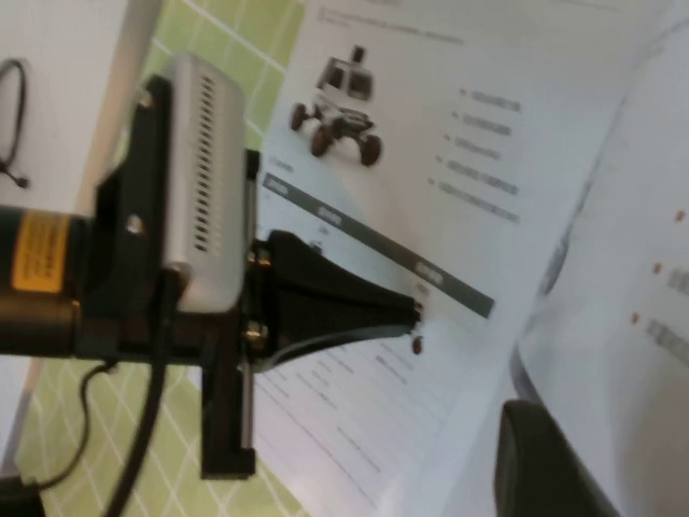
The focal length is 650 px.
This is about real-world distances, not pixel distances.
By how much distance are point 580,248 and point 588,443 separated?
0.07 metres

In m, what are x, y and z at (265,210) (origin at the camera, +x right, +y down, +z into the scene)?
(-0.049, -0.039, 0.408)

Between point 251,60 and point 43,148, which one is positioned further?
point 43,148

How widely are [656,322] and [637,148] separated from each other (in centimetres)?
6.6

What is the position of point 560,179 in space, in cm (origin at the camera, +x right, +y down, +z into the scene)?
(8.8, -3.8, 26.5)

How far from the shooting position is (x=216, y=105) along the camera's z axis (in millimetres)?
220

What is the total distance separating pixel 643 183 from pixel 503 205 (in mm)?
59

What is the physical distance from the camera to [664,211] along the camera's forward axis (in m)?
0.23

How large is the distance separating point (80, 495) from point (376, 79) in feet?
1.38

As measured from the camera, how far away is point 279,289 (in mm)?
270

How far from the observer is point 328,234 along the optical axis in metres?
0.36

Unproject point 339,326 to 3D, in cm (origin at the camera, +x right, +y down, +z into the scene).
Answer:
(-0.2, 2.3, 28.1)

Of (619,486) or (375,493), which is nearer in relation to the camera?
(619,486)

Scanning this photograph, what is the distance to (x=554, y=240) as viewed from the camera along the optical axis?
265 mm

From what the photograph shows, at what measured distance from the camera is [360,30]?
1.199 feet

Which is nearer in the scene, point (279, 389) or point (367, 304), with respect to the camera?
point (367, 304)

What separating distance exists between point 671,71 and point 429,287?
0.13 metres

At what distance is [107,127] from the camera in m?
0.58

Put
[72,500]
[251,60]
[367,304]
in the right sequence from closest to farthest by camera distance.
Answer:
[367,304]
[251,60]
[72,500]

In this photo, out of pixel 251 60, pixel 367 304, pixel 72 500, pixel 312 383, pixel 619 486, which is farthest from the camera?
pixel 72 500

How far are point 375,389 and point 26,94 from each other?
59.3 cm

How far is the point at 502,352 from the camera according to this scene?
10.90 inches

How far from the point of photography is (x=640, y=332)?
227 mm
